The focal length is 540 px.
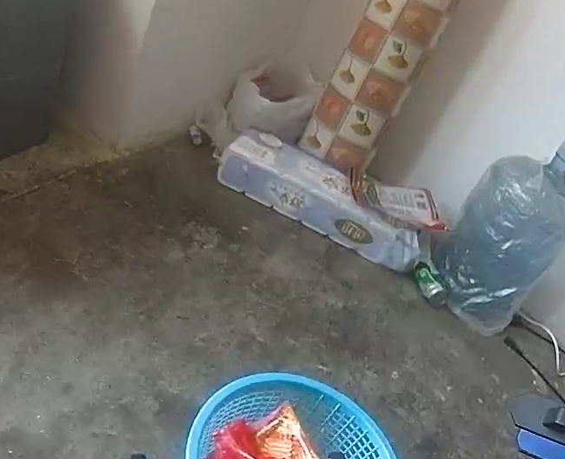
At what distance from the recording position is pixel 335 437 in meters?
0.617

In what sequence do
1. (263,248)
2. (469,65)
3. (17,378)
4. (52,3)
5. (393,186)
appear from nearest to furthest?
(17,378), (52,3), (263,248), (469,65), (393,186)

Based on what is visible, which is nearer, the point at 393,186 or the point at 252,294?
the point at 252,294

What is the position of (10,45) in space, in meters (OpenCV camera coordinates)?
(-0.489, -0.367, 0.875)

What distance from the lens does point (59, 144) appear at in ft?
3.791

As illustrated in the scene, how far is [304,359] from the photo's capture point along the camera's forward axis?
0.931m

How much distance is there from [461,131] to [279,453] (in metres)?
1.069

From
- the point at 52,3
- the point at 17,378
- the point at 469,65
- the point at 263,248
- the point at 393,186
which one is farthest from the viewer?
the point at 393,186

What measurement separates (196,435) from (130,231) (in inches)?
23.47

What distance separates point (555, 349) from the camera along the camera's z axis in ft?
4.332

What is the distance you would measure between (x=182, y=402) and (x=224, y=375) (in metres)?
0.094

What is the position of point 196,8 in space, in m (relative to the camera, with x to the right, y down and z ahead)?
(-0.180, -0.501, 1.121)

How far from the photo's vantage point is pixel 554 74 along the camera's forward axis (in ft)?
3.893

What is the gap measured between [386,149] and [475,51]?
0.380 m

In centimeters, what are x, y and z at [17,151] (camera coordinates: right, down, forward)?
(-56.3, -19.1, 106.2)

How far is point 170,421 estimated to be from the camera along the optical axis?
2.384 ft

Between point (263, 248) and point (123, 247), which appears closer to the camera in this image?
point (123, 247)

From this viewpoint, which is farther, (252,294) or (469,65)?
(469,65)

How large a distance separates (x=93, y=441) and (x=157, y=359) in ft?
0.596

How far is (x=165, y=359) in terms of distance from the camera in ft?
2.665

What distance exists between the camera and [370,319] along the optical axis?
1.093m

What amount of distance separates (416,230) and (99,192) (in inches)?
28.42

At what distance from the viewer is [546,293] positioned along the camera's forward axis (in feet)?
4.426
